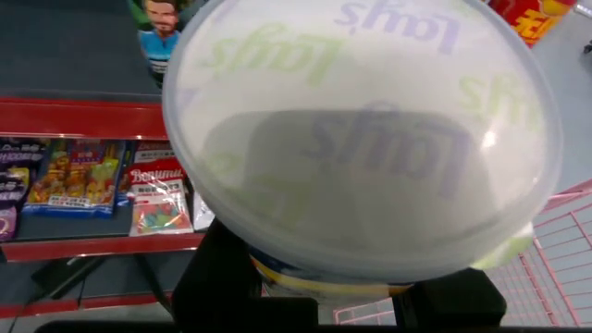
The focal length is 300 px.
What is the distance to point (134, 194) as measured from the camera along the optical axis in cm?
66.6

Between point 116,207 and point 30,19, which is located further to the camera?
point 116,207

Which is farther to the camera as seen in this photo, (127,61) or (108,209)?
(108,209)

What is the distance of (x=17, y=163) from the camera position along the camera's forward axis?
0.67 meters

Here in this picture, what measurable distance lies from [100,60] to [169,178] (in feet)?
1.22

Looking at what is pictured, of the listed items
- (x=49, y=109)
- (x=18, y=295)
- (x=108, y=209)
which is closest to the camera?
(x=49, y=109)

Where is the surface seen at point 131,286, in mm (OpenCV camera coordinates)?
(-508, 380, 946)

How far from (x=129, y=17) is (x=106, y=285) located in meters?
0.86

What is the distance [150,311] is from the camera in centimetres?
94.7

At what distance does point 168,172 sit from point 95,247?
215mm

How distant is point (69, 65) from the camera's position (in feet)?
1.09

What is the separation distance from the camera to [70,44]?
350mm

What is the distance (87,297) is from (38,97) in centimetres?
85.2

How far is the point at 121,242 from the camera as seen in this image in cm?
64.8

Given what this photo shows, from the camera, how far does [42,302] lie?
885 mm

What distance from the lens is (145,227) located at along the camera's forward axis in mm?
653

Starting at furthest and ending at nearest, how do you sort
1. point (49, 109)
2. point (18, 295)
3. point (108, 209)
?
point (18, 295) > point (108, 209) > point (49, 109)

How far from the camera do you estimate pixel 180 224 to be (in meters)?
0.67

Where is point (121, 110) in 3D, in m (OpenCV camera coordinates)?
(-0.183, -0.058, 0.322)

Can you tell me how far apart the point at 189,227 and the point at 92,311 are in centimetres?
55.2

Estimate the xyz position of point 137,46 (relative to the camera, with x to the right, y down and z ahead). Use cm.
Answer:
(-18.9, -14.3, 36.6)

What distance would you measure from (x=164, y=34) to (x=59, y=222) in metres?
0.57

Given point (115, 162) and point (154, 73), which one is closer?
point (154, 73)
